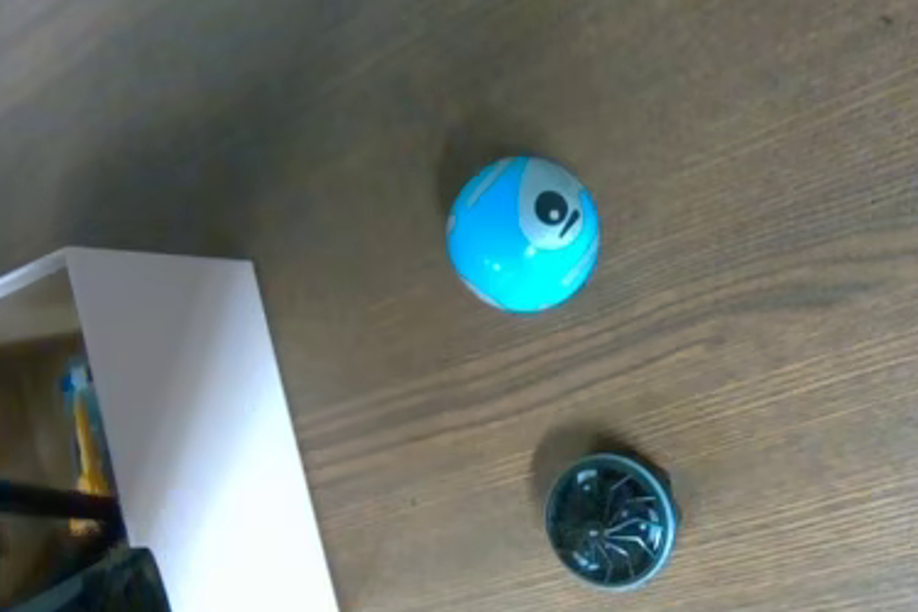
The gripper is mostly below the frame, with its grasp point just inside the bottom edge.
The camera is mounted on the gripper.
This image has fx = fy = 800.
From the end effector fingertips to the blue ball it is 203 mm.
